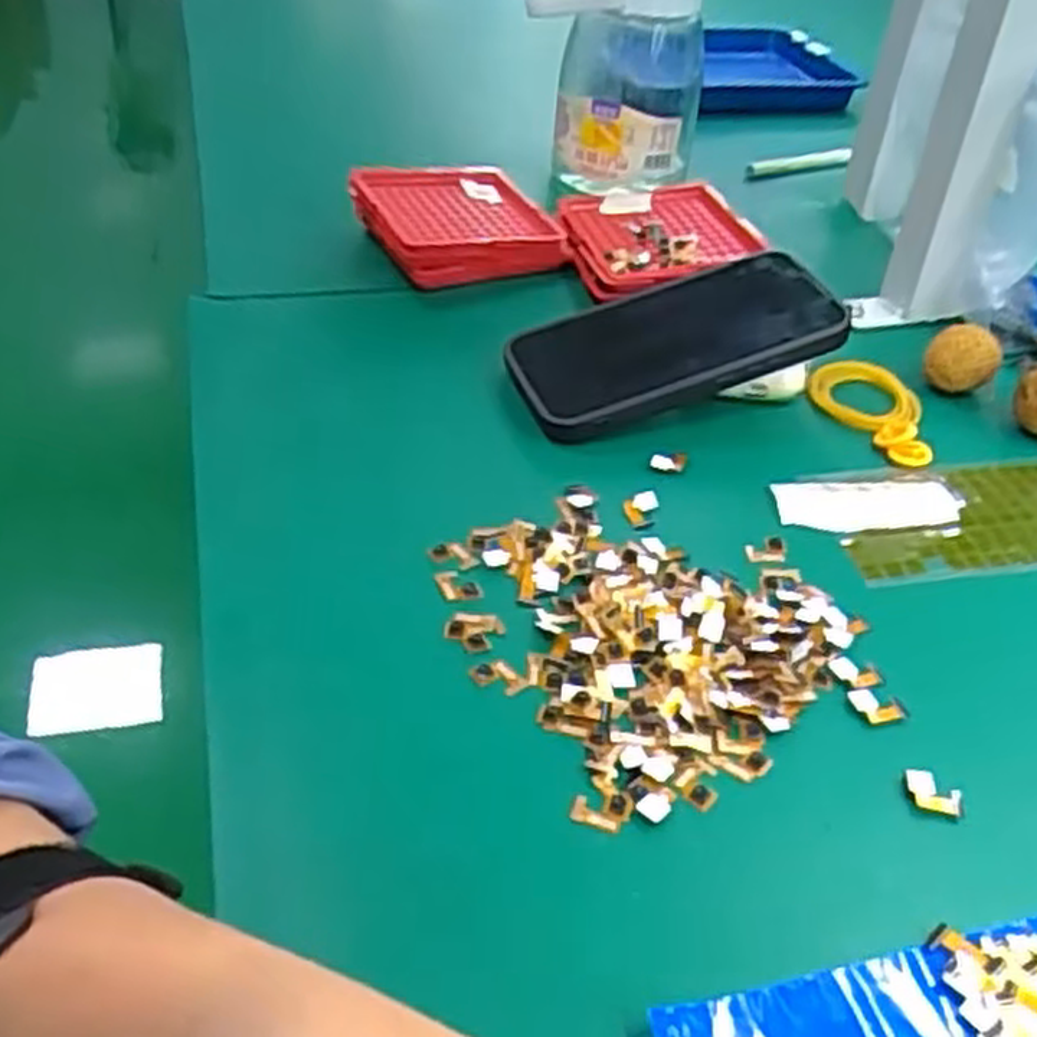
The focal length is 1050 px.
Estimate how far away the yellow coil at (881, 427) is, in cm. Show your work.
Opposite edges: (810, 372), (933, 461)
True size across the view ~ 7.6 cm
Size in pixels = sqrt((933 - 810)**2 + (461 - 372)**2) = 152 px
Distance = focal length * true size / size in pixels = 1050 * 7.6 / 152 = 52.5 cm
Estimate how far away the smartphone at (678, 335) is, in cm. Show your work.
Opposite edges: (521, 398), (828, 290)
True size across the view ~ 15.8 cm
Size in pixels = sqrt((828 - 521)**2 + (398 - 290)**2) = 325 px
Distance = focal length * true size / size in pixels = 1050 * 15.8 / 325 = 51.0 cm
